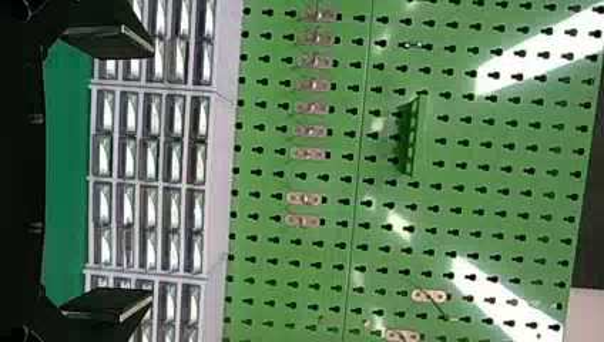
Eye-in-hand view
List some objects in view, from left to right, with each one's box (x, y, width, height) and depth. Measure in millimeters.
1. white drawer organizer: [84, 0, 158, 342]; 532 mm
2. green pegboard: [225, 0, 379, 342]; 658 mm

